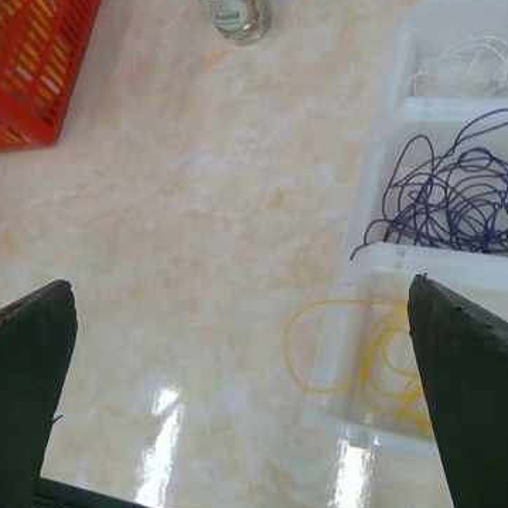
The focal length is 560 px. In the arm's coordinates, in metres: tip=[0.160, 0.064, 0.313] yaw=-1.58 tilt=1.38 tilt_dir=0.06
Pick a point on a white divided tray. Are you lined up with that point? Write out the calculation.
White divided tray: pixel (374, 173)
Where the gripper would land, going straight down: (392, 429)
Offset right in the image ≈ 0.014 m (measured parallel to the ground, though from here the point appears left of the landing spot)
Offset up in the image ≈ 0.189 m
Image right, in the arm's axes = (cos(yaw), sin(yaw)) = (cos(-1.58), sin(-1.58)) = (-0.009, -1.000)
Image up, in the arm's axes = (-sin(yaw), cos(yaw)) = (1.000, -0.009)
Move = offset right × image right + offset up × image up = 0.014 × (-0.009, -1.000) + 0.189 × (1.000, -0.009) = (0.189, -0.016) m
Goal = tip + move = (0.160, 0.064) + (0.189, -0.016) = (0.349, 0.048) m
Length of the move = √(0.189² + (-0.016)²) = 0.190 m
Lined up (within 0.02 m)? 0.190 ≥ 0.02, so no
